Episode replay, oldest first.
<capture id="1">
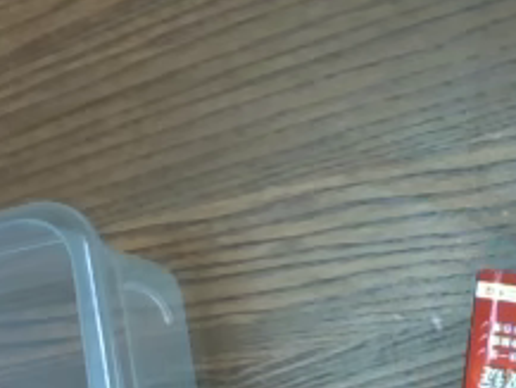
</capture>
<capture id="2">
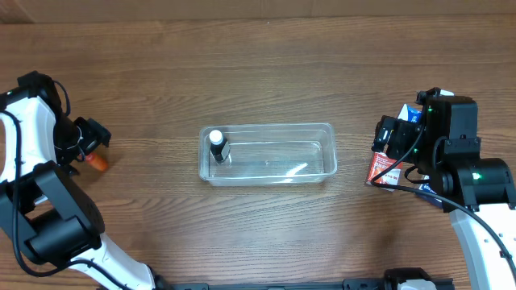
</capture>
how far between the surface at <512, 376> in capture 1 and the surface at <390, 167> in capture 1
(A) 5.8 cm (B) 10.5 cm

B

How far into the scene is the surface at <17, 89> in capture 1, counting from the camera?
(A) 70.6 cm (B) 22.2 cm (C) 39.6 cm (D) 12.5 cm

C

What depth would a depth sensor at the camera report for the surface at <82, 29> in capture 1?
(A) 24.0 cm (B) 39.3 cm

B

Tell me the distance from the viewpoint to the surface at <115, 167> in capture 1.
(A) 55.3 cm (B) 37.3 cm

B

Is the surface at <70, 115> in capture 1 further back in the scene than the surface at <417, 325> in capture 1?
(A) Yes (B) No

A

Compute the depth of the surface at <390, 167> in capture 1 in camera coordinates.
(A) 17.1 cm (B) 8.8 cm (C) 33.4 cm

C

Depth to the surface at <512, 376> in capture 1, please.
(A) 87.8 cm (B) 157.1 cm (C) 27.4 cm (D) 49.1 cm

C

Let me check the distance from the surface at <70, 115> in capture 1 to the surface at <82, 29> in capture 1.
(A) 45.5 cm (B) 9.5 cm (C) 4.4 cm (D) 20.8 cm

C

